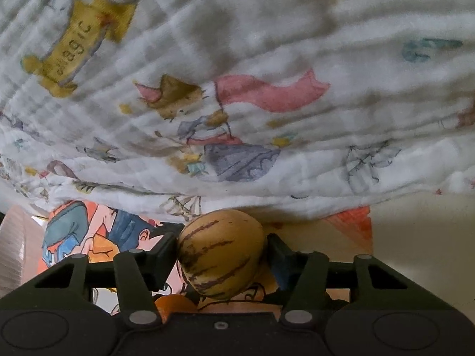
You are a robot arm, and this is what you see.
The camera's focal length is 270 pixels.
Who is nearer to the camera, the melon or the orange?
melon
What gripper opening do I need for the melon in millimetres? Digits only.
46
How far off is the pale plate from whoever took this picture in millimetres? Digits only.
816
